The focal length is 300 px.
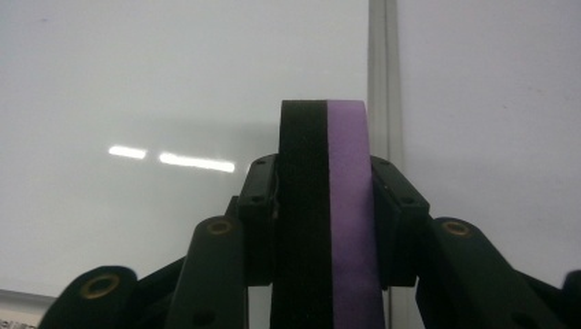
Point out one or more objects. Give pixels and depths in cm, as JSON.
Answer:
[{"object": "black-and-purple eraser", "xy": [325, 206], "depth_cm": 8.3}]

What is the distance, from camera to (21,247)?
130 mm

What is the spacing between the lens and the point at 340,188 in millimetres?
85

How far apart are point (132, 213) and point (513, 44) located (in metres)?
0.242

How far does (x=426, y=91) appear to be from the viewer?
0.172 m

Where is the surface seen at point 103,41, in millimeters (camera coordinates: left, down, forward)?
(113, -74, 180)

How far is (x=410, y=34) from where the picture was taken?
0.191 m

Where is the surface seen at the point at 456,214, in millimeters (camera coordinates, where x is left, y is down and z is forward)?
(-80, 24, 142)

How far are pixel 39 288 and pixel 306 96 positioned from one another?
14.9cm

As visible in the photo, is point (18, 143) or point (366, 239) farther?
point (18, 143)

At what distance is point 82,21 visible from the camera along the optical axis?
18.7 centimetres

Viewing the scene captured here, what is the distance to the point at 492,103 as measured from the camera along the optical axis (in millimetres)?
169

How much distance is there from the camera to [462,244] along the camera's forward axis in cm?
6.3

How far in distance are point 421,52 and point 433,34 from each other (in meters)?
0.019

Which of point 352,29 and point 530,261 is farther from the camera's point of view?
point 352,29

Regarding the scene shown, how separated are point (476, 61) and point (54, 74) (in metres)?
0.250

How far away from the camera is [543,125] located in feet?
0.534

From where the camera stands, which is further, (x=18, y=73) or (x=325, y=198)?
(x=18, y=73)
